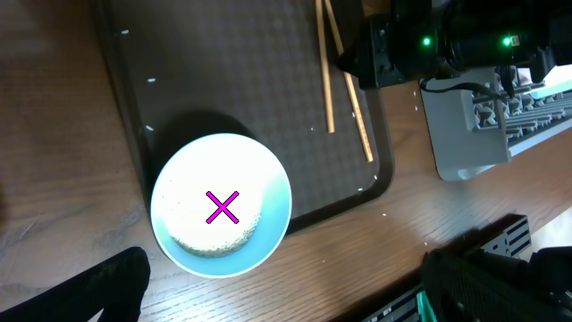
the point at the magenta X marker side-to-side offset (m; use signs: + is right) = -0.062
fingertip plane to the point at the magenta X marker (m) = 0.157
